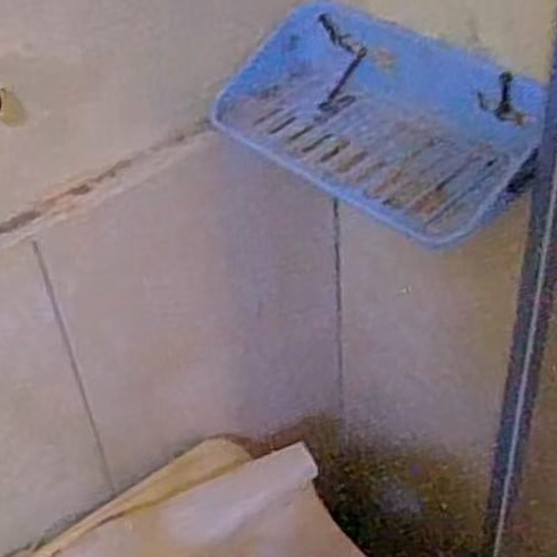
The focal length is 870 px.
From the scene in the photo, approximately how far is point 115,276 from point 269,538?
0.709ft

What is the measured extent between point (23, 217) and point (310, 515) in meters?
0.291

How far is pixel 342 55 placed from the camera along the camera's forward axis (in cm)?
59.3

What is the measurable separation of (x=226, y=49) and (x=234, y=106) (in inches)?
1.49

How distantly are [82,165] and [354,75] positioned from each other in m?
0.191

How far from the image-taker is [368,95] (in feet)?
1.909

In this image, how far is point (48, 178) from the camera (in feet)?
1.739

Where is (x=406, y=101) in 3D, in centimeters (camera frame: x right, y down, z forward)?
(8.3, -11.4, 56.8)

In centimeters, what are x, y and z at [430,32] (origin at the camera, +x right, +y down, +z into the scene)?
(9.5, -15.4, 55.1)

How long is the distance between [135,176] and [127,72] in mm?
67

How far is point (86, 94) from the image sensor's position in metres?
0.530

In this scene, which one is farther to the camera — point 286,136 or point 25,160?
point 286,136

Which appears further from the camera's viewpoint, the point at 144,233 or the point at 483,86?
the point at 144,233

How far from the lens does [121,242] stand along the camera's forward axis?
0.580 meters

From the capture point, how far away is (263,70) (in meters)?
0.601

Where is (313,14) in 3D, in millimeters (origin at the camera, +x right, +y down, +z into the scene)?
(24, -180, 595)

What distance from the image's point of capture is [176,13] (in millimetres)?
555

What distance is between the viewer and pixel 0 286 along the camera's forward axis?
53.2 cm

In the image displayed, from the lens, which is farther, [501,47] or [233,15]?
[233,15]

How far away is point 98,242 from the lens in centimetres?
56.9
